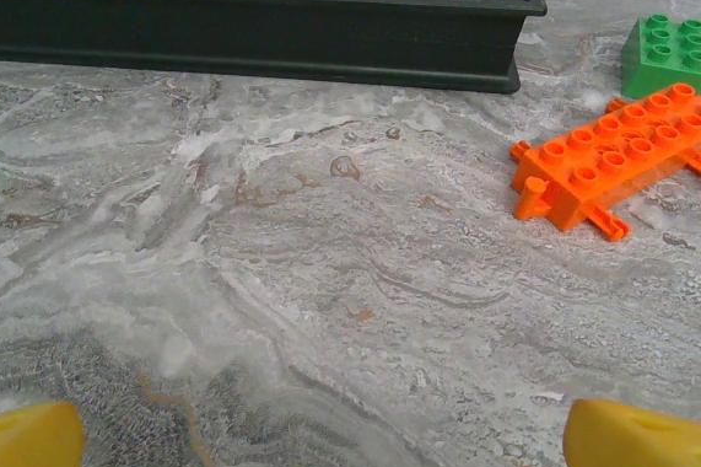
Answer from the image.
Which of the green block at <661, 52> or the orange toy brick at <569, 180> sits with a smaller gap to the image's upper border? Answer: The green block.
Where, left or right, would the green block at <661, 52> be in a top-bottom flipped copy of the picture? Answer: Right.
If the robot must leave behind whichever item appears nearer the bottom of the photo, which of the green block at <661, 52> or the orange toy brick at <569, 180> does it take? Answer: The green block.
